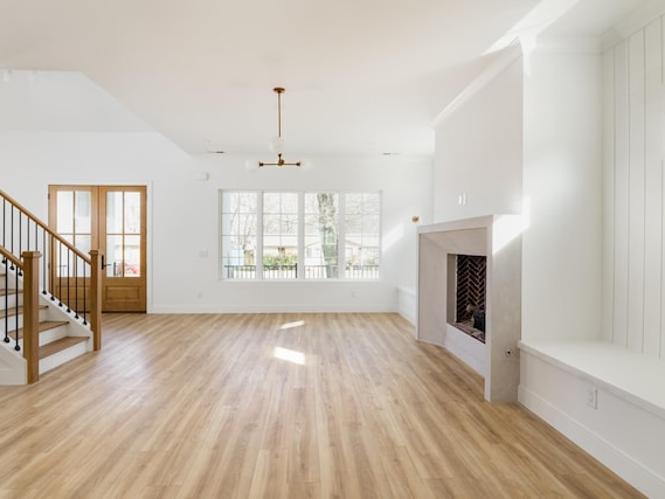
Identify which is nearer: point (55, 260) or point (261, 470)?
point (261, 470)

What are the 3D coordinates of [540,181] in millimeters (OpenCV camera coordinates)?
(1664, -543, 3213)

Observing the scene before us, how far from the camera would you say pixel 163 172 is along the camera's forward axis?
7.28m

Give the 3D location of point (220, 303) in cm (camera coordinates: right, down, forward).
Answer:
(-210, 100, 734)

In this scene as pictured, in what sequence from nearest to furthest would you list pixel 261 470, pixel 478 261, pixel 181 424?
1. pixel 261 470
2. pixel 181 424
3. pixel 478 261

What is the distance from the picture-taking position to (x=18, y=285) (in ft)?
14.5

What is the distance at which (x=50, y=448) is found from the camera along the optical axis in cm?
242

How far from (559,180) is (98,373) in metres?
4.54

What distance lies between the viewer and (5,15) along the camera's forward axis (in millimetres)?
2798

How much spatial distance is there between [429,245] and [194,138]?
397 centimetres

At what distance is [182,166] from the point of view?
7.32m

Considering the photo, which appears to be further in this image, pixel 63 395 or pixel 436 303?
pixel 436 303

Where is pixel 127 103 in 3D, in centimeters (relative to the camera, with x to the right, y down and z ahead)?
(-239, -170, 456)

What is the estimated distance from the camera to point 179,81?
3.96 m

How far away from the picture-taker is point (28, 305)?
351cm

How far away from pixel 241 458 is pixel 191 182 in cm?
597

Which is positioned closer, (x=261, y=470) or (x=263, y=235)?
(x=261, y=470)

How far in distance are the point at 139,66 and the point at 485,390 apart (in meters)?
4.18

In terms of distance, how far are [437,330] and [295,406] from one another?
2.68 m

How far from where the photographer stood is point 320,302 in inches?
292

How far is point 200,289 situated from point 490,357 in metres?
5.55

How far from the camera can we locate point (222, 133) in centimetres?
593

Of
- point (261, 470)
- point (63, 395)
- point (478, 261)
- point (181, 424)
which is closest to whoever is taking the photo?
point (261, 470)
